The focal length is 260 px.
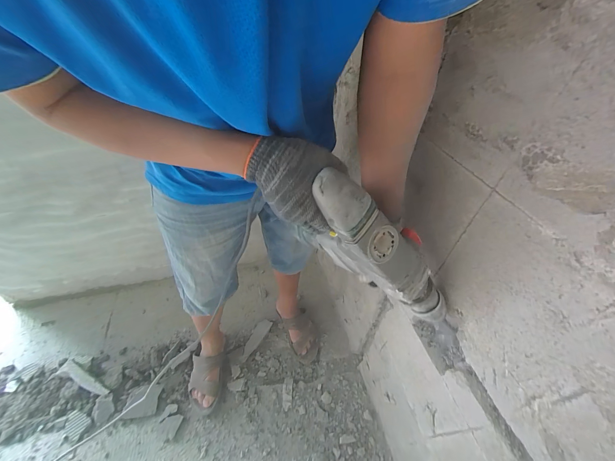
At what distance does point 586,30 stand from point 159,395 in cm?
118.6

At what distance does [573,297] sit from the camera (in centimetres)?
27.1

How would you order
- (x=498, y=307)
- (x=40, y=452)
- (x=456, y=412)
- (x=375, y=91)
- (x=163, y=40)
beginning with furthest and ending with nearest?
1. (x=40, y=452)
2. (x=456, y=412)
3. (x=498, y=307)
4. (x=375, y=91)
5. (x=163, y=40)

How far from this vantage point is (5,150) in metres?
0.701

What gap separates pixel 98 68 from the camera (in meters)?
0.197

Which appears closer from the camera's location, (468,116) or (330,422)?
(468,116)

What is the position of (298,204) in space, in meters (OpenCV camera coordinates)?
(-0.010, -0.027, 0.278)

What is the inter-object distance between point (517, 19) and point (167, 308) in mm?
1288

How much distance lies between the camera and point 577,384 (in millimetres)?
281

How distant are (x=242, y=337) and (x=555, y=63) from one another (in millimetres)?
1065

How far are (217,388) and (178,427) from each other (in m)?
0.143

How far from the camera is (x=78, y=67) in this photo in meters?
0.194

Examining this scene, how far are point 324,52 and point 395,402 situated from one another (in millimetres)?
811

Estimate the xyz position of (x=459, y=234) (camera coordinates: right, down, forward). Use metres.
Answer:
(0.237, 0.007, 0.408)

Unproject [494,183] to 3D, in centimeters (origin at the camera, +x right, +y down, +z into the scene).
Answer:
(24.2, -6.1, 33.8)

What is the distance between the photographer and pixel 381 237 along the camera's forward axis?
323mm

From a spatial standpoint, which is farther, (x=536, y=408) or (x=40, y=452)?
(x=40, y=452)

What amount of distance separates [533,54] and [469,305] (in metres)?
0.331

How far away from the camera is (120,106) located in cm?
26.8

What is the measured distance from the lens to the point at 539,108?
0.906 feet

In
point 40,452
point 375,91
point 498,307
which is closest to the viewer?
point 375,91

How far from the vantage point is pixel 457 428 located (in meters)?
0.477
